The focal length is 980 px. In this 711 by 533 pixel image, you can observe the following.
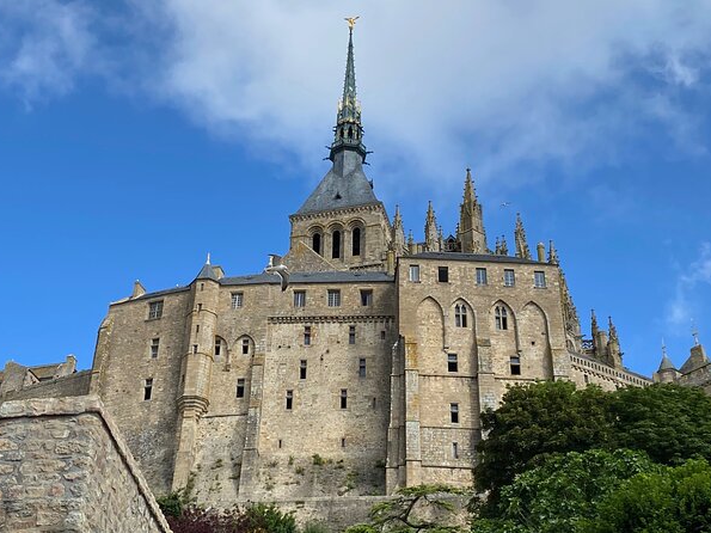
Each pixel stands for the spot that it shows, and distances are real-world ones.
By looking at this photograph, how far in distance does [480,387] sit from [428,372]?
120 inches

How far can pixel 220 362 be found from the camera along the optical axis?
5732 centimetres

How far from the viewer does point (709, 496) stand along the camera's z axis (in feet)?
70.3

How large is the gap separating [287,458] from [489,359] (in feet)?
40.6

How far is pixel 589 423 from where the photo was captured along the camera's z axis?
128ft

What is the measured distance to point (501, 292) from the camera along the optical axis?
188ft

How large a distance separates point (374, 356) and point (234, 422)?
28.7 ft

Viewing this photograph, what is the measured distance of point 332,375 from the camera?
184 feet

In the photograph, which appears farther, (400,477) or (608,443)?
(400,477)

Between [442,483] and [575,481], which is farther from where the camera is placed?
[442,483]

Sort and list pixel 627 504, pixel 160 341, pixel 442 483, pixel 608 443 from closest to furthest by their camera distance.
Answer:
1. pixel 627 504
2. pixel 608 443
3. pixel 442 483
4. pixel 160 341

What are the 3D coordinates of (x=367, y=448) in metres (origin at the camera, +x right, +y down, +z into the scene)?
(0.65, 9.92, 53.48)

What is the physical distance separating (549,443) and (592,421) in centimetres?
214

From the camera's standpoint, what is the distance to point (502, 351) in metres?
55.4

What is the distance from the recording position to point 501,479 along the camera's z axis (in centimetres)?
3938

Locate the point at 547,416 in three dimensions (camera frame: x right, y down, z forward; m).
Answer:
(7.81, 6.09, 39.96)

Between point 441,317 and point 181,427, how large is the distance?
1587 centimetres

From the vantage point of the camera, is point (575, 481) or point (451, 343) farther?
point (451, 343)

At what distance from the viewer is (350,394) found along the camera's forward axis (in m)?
55.3

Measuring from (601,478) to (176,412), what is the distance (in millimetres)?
32221

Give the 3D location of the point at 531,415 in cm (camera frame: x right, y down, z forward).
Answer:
(723, 613, 4052)

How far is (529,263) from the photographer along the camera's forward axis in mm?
58617

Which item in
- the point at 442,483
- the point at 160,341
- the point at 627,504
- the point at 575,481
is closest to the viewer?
the point at 627,504
